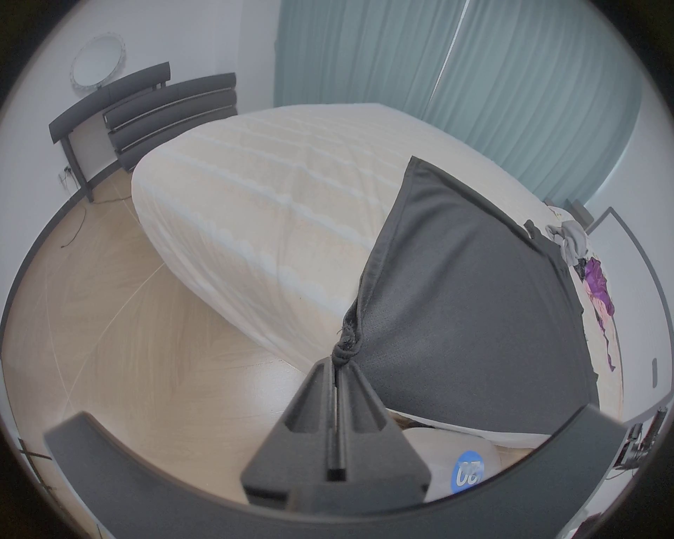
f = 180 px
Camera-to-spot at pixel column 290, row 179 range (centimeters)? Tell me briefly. Looks like 22.6 centimetres.
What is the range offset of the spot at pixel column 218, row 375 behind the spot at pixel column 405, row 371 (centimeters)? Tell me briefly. That's about 29.6 centimetres.
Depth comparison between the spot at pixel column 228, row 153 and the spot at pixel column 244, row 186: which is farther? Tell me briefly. The spot at pixel column 228, row 153 sits farther back.
